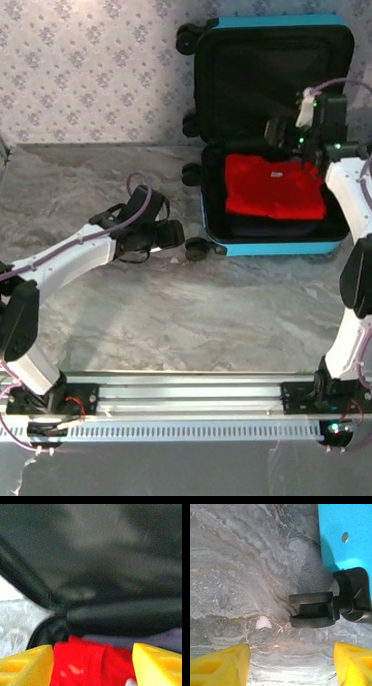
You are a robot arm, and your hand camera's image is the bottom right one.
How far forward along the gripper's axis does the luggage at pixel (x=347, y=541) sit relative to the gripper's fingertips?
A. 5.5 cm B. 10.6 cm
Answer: B. 10.6 cm
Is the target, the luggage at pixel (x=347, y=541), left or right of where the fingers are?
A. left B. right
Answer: B. right
